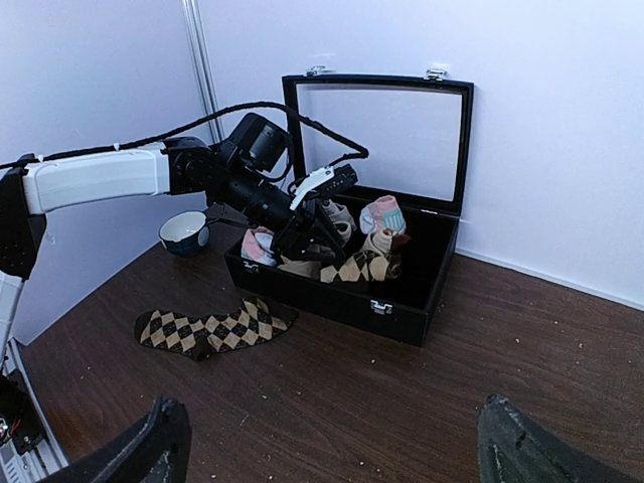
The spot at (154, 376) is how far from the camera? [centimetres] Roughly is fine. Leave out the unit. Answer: 46
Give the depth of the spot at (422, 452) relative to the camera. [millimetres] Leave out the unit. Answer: 342
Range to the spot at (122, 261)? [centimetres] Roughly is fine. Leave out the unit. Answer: 74
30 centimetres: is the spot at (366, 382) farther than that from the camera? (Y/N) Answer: Y
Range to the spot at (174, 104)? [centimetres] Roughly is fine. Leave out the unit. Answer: 75
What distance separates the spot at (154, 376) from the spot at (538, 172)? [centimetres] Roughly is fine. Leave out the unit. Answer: 70
